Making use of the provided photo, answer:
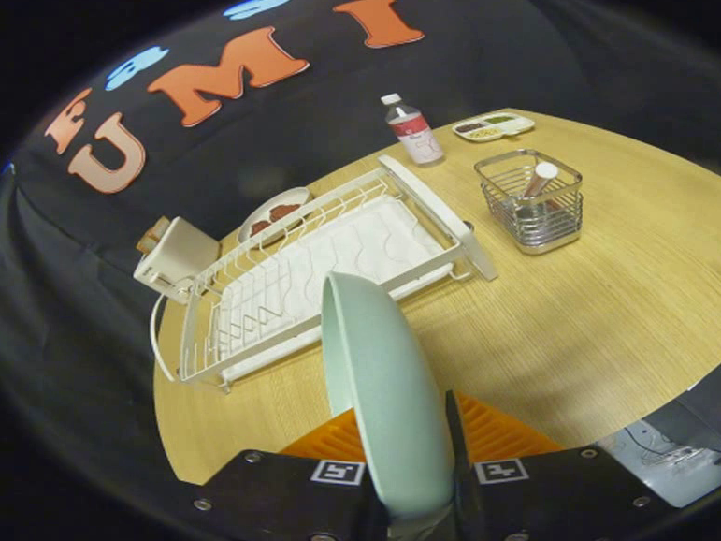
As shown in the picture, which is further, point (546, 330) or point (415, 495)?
point (546, 330)

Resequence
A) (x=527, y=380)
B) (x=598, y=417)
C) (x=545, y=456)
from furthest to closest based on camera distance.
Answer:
(x=527, y=380) → (x=598, y=417) → (x=545, y=456)

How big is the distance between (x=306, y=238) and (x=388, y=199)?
0.511 ft

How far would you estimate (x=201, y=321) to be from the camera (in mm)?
560

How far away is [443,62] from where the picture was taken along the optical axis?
0.57m

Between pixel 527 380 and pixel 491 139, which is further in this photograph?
pixel 491 139

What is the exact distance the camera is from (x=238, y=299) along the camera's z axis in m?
0.53

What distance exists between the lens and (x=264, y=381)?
1.279 ft

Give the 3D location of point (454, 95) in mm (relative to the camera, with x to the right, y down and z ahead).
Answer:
(216, -527, 648)

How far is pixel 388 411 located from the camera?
81 millimetres

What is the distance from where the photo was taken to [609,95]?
0.54 meters

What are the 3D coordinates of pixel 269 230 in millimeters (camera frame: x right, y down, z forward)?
(-152, -76, 492)

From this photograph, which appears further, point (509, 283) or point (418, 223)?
point (418, 223)

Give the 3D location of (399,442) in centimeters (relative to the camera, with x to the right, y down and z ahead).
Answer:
(0.9, 5.6, 7.5)

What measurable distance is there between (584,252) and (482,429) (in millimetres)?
274

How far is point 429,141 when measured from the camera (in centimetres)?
48.0

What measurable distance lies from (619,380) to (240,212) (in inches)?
36.51

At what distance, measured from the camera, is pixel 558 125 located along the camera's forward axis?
43.0 cm

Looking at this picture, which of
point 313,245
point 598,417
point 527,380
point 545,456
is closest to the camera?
point 545,456

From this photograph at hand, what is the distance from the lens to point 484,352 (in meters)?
0.26

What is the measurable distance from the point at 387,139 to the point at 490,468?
0.82 meters

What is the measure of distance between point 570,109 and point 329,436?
1.07 meters

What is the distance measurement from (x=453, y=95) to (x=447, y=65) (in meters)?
0.10
